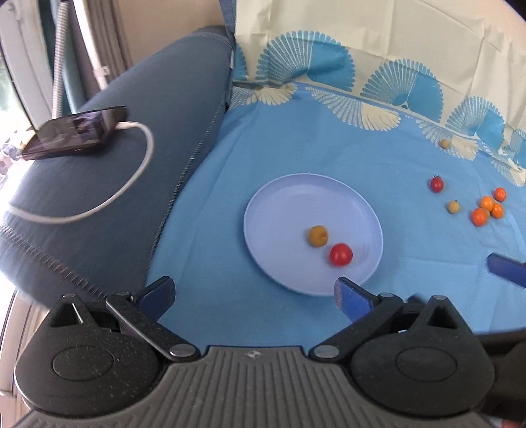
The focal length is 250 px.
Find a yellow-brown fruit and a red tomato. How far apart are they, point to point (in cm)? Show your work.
Yellow-brown fruit: pixel (318, 235), depth ≈ 30.4 cm
Red tomato: pixel (341, 254), depth ≈ 28.6 cm
Difference across the image ≈ 3.4 cm
Depth difference = 30.4 - 28.6 = 1.8 cm
Distance = √(difference across the image² + depth difference²) = √(3.4² + 1.8²) = 3.8 cm
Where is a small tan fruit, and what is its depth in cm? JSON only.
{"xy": [453, 207], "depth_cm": 34.7}
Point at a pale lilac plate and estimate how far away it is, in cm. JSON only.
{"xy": [272, 204], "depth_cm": 34.1}
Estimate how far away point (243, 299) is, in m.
0.267
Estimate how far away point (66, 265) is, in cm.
15.6
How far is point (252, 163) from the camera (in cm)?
39.7
